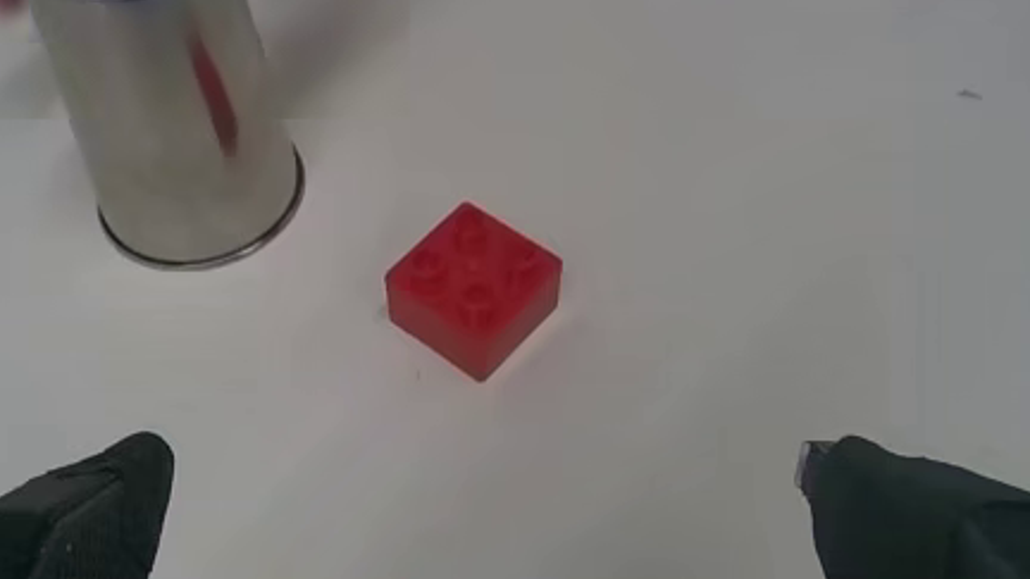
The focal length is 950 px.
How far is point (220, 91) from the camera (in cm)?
23.2
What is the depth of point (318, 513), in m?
0.218
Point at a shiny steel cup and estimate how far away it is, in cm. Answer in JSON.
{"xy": [137, 3], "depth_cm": 20.8}
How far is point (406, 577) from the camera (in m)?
0.207
